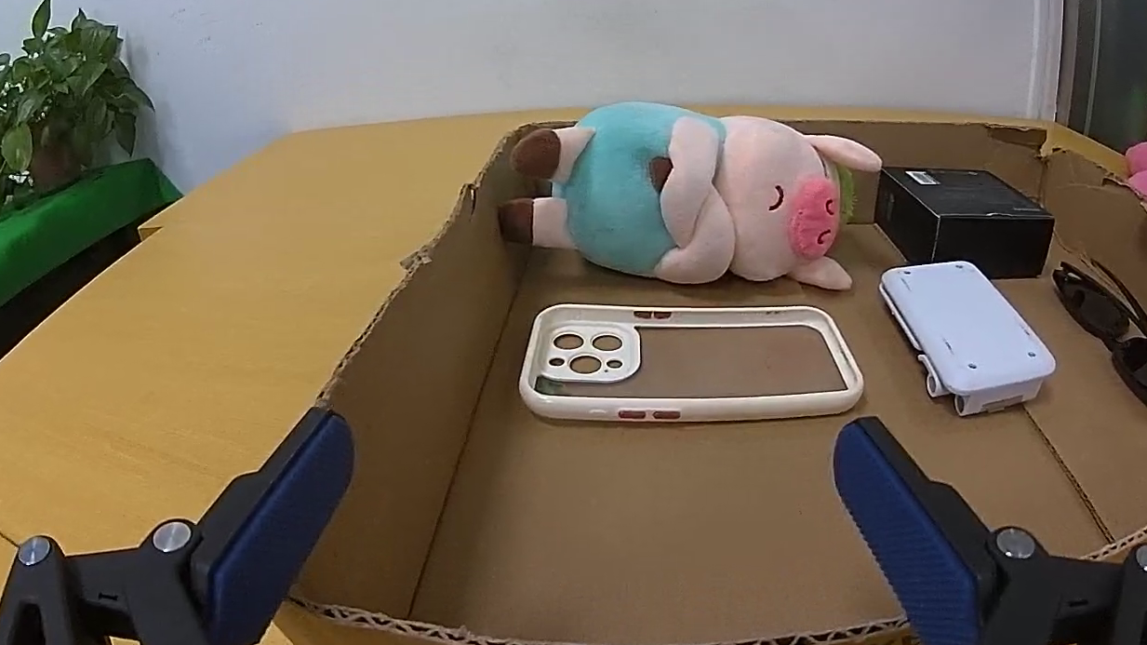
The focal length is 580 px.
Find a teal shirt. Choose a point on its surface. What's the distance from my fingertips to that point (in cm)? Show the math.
Where the fingertips would meet: pixel (587, 394), depth ≈ 13.1 cm
Teal shirt: pixel (615, 221), depth ≈ 28.6 cm
Ahead = object depth − fingertip depth = 28.6 − 13.1 = 15.5 cm
Right of the fingertips ≈ 1.4 cm
Down from the fingertips ≈ -4.6 cm
Total distance = √(ahead² + right² + down²) = √(15.5² + 1.4² + (-4.6)²) = 16.2 cm
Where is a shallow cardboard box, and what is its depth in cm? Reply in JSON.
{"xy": [512, 574], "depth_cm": 16.0}
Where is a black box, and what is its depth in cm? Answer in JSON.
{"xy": [936, 213], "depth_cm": 28.6}
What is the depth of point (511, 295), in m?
0.308
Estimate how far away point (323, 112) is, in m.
0.780
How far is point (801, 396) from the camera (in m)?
0.218
